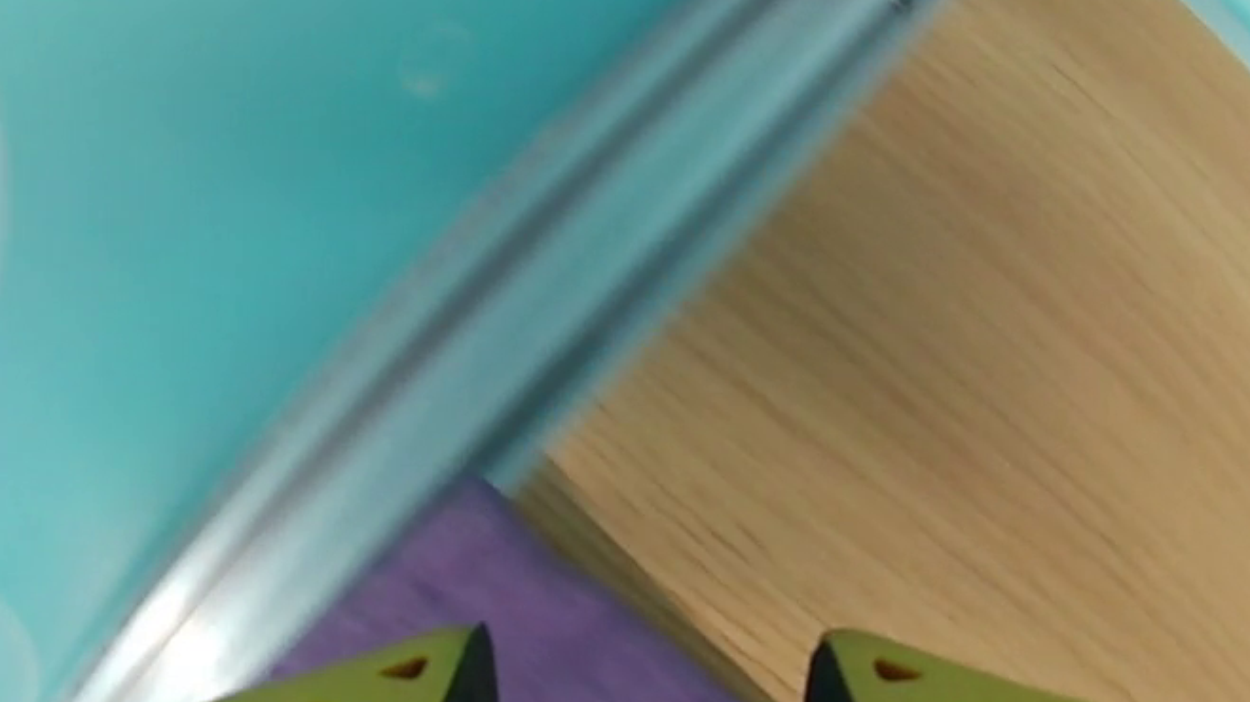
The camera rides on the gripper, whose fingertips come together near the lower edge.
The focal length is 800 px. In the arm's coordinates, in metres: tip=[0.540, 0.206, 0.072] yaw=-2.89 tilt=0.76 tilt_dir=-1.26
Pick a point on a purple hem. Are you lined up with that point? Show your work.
Purple hem: at (592, 663)
Going straight down, the gripper lands at: (688, 606)
Offset right in the picture ≈ -0.019 m
Offset up in the picture ≈ -0.012 m
Picture right, in the arm's axes = (cos(yaw), sin(yaw)) = (cos(-2.89), sin(-2.89)) = (-0.969, -0.249)
Picture up, in the arm's axes = (-sin(yaw), cos(yaw)) = (0.249, -0.969)
Move = offset right * picture right + offset up * picture up = -0.019 * (-0.969, -0.249) + (-0.012) * (0.249, -0.969) = (0.015, 0.016) m
New position = tip + move = (0.540, 0.206) + (0.015, 0.016) = (0.555, 0.222) m
Distance to move = sqrt(0.015^2 + 0.016^2) = 0.022 m
Lined up (within 0.02 m)? 0.022 >= 0.02, so no
